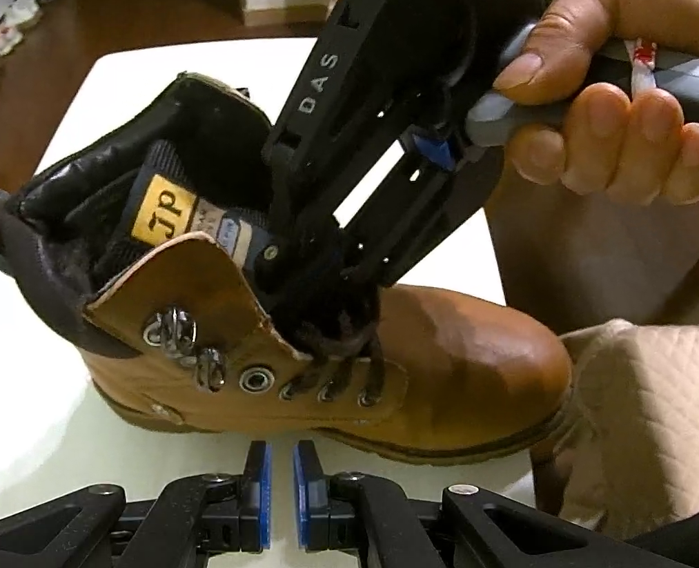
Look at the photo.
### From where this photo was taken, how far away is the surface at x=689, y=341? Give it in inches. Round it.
About 25 in.

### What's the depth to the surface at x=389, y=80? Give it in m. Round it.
About 0.15 m.

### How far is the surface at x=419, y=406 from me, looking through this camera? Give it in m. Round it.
About 0.26 m.

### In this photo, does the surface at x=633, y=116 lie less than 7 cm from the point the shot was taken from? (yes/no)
No.

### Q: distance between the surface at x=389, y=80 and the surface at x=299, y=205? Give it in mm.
About 48 mm.

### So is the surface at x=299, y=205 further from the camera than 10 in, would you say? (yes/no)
No.

